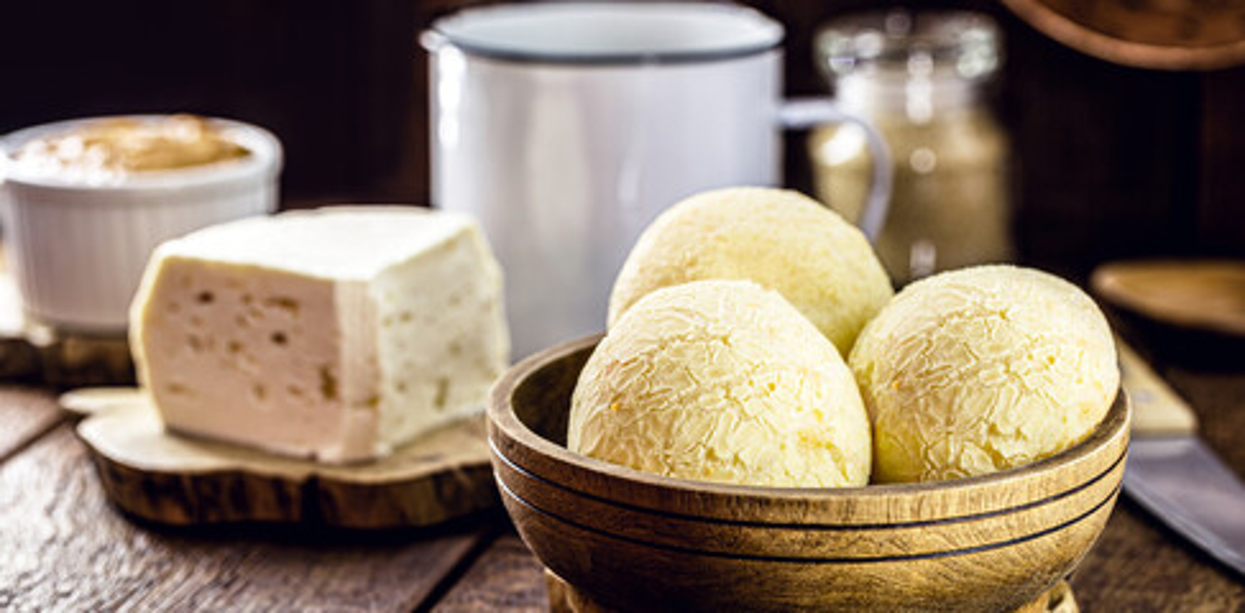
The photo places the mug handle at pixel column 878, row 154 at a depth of 57.1 centimeters.
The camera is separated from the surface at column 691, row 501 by 38.8 centimeters.
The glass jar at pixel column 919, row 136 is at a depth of 64.5 centimeters.
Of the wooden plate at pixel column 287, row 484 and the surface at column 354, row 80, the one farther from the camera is the surface at column 354, row 80.
